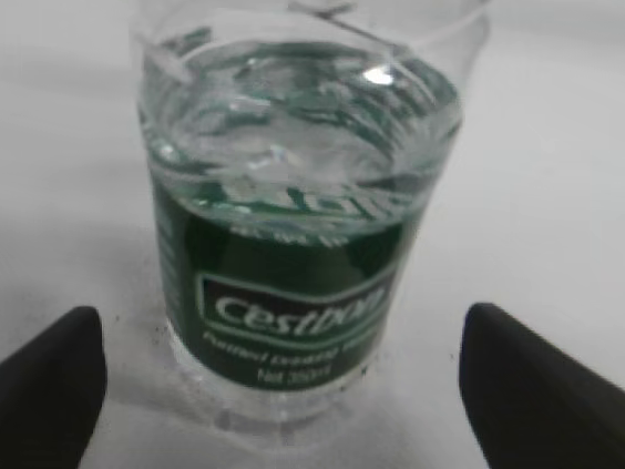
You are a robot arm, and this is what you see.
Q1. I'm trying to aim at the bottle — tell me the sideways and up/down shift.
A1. Left 21mm, up 42mm.

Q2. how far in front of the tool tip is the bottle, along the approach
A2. About 207mm.

